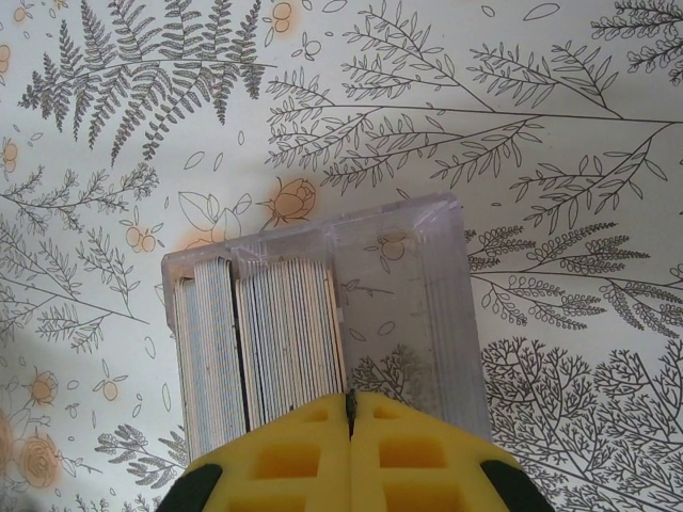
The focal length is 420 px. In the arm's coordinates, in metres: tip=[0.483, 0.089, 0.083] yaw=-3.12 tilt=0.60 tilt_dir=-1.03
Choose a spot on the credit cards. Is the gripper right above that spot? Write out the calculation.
Credit cards: pixel (268, 353)
Going straight down, the gripper lands at: (406, 362)
Error right in the picture ≈ -0.026 m
Error up in the picture ≈ 0.012 m
Picture right, in the arm's axes = (cos(yaw), sin(yaw)) = (cos(-3.12), sin(-3.12)) = (-1.000, -0.022)
Picture up, in the arm's axes = (-sin(yaw), cos(yaw)) = (0.022, -1.000)
Move = error right · picture right + error up · picture up = -0.026 · (-1.000, -0.022) + 0.012 · (0.022, -1.000) = (0.026, -0.011) m
New position = tip + move = (0.483, 0.089) + (0.026, -0.011) = (0.509, 0.078) m
Length of the move = √(0.026² + (-0.011)²) = 0.028 m
Lined up (within 0.02 m)? 0.028 ≥ 0.02, so no
